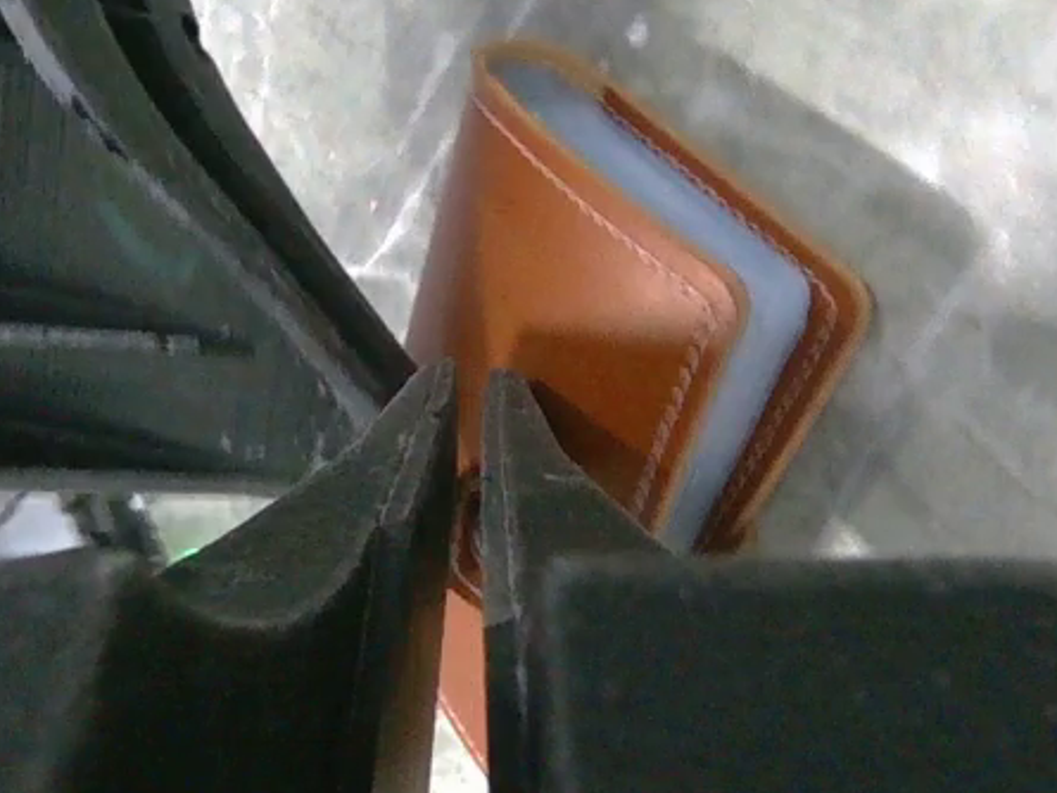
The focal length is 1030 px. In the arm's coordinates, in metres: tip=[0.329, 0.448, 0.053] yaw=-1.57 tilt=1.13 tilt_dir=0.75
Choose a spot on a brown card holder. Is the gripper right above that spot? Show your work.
Brown card holder: at (568, 297)
Spot straight below the gripper: (648, 355)
Gap right in the picture ≈ 0.015 m, after correcting for the viewing angle (in raw pixels, the point is left of the landing spot)
Gap up in the picture ≈ 0.015 m
Picture right, in the arm's axes = (cos(yaw), sin(yaw)) = (cos(-1.57), sin(-1.57)) = (0.001, -1.000)
Picture up, in the arm's axes = (-sin(yaw), cos(yaw)) = (1.000, 0.001)
Move = gap right × picture right + gap up × picture up = 0.015 × (0.001, -1.000) + 0.015 × (1.000, 0.001) = (0.015, -0.015) m
Goal = tip + move = (0.329, 0.448) + (0.015, -0.015) = (0.344, 0.433) m
Distance to move = √(0.015² + (-0.015)²) = 0.021 m
Lined up (within 0.02 m)? 0.021 ≥ 0.02, so no
